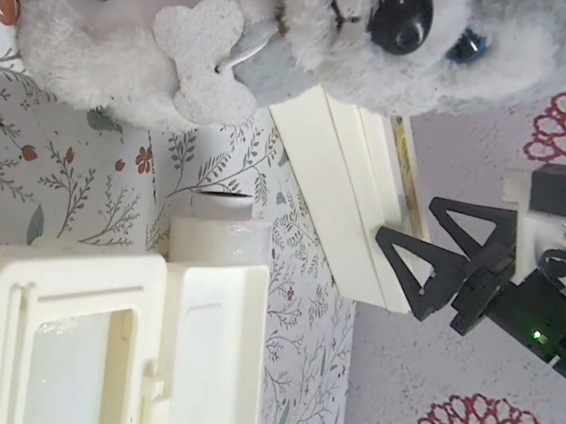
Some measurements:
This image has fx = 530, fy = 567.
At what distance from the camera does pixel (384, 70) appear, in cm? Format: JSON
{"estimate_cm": 18.5}
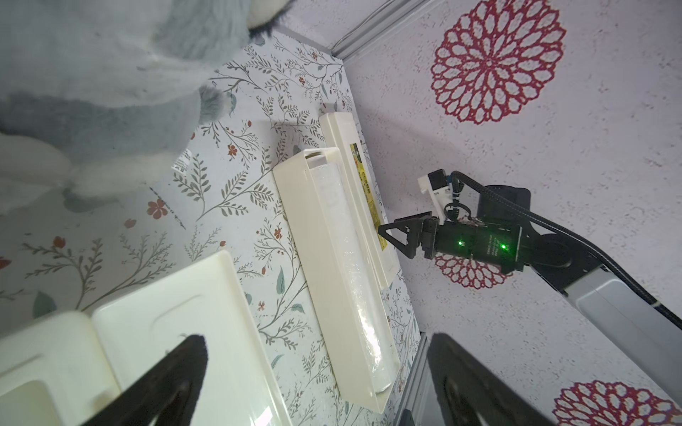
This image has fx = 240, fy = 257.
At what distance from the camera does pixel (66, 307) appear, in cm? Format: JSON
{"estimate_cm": 16.9}
